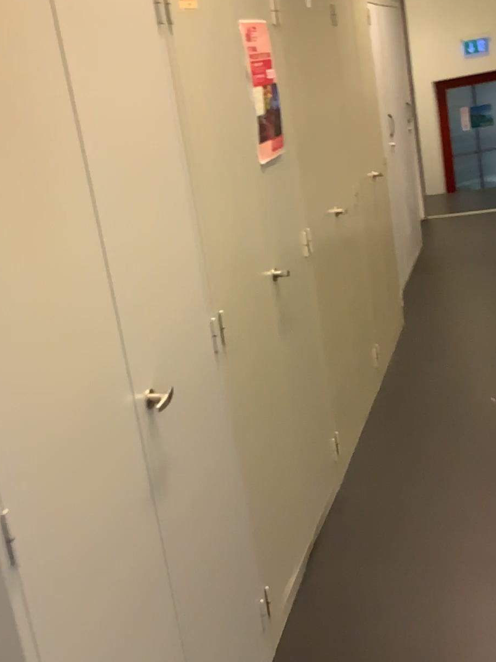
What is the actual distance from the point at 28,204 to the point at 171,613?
0.95 metres

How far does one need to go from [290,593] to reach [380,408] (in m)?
1.46

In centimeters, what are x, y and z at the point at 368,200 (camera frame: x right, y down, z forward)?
(62, -68, 454)

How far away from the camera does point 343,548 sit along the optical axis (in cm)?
294

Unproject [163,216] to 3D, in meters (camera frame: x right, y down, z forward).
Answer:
(-0.19, -0.26, 1.97)

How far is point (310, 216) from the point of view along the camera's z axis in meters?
3.28

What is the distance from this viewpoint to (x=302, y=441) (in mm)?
2991

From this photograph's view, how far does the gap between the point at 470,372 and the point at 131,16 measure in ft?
9.34

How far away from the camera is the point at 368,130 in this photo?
4.95 m

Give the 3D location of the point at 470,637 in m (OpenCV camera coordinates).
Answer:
(0.59, 0.82, 2.40)

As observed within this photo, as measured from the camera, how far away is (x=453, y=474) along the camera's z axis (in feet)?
10.8

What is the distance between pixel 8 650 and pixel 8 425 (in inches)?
13.3

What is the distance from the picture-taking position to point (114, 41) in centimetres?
179

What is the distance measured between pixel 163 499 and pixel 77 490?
0.38 meters

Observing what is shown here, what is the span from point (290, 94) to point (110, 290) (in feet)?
5.48

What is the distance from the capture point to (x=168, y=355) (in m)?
1.95

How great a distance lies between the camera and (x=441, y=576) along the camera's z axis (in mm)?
2694

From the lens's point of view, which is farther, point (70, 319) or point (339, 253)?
point (339, 253)

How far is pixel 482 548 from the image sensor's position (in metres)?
2.80
